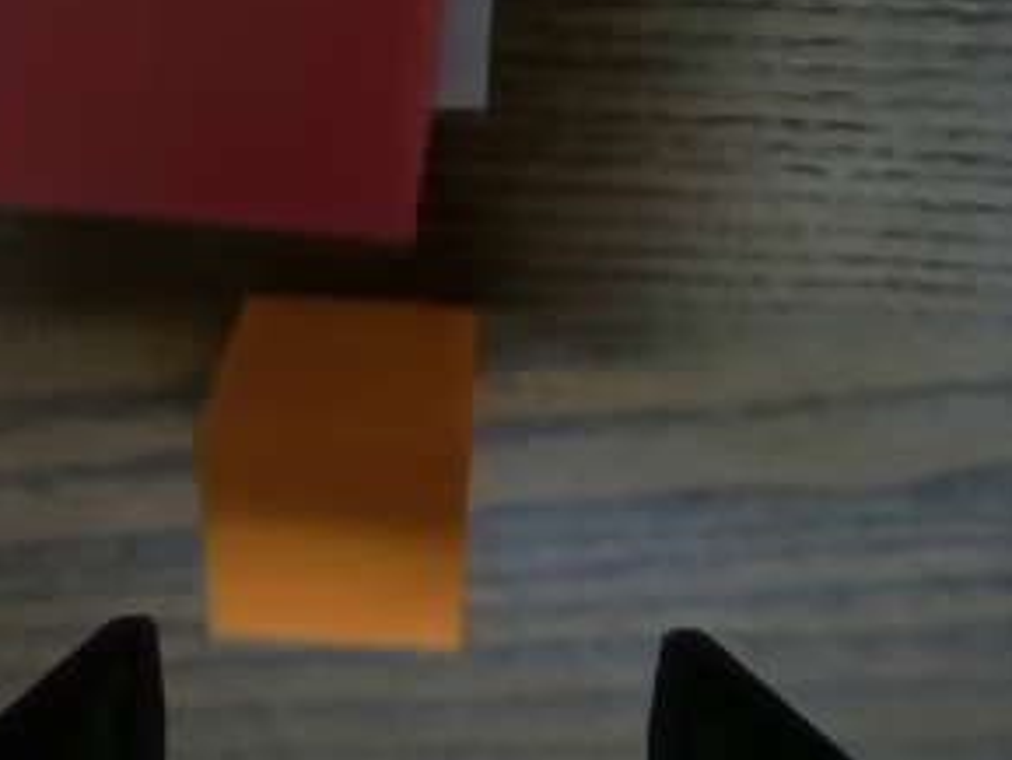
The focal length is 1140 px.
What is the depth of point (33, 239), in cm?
12.6
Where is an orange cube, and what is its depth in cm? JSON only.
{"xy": [334, 425], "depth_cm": 10.5}
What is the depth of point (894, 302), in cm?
12.1
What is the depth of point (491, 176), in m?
0.118
